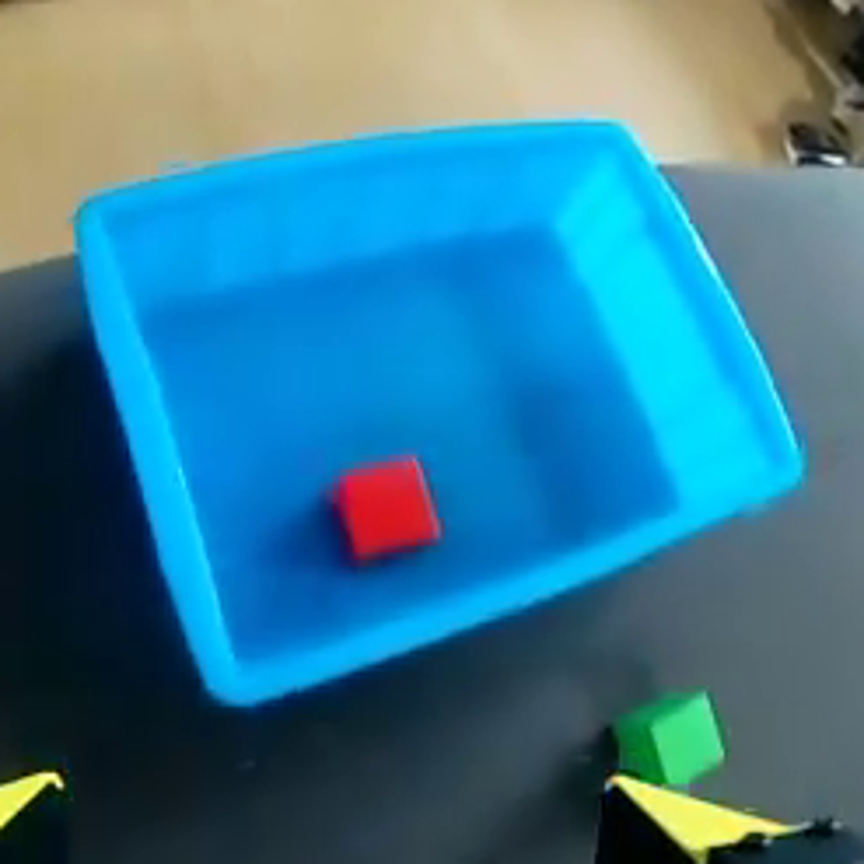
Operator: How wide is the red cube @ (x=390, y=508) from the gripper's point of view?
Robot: ~3.5cm.
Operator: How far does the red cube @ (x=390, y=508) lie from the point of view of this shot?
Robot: ~24.6cm.
